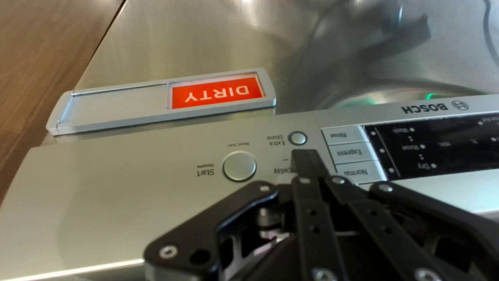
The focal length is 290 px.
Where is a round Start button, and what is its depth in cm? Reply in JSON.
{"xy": [239, 166], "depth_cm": 18.2}
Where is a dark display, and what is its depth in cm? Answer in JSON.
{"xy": [436, 144], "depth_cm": 19.2}
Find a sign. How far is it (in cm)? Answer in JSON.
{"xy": [218, 93], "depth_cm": 24.3}
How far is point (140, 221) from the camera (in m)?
0.163
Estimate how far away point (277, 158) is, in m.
0.185
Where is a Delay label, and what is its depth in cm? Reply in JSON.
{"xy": [282, 170], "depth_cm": 17.9}
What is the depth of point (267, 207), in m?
0.118
